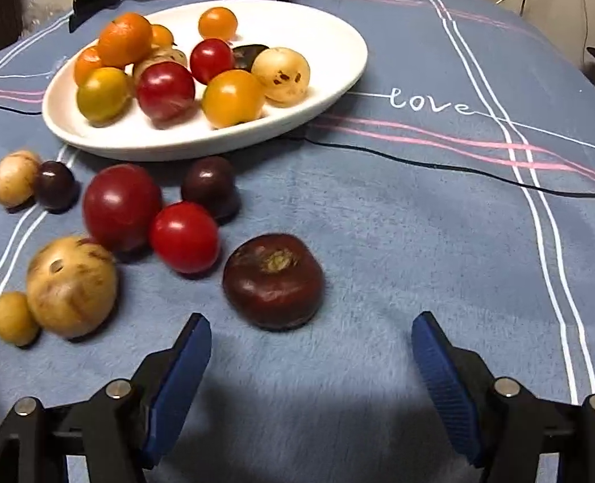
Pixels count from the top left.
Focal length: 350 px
Is the distance from the camera to the surface at (569,189) smaller than the distance from the camera to the surface at (515,340)?
Answer:
nope
What is the depth value of the surface at (492,162) (cm)?
Answer:
19.7
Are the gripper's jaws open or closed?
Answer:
The gripper's jaws are open, with a gap between them.
How far away does the surface at (91,175) sit from the point where this was shot (cm)?
Answer:
18.8
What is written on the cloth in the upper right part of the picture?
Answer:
The word "love" is written there in white script.
Depth difference? the point at (432,255) vs. the dark wrinkled fruit at (273,281). [cm]
Answer:
2.9
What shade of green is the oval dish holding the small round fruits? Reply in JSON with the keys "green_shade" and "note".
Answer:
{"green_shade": null, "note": "The dish is white, not green."}
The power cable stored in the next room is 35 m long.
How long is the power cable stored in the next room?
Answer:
The power cable is 35 m long.
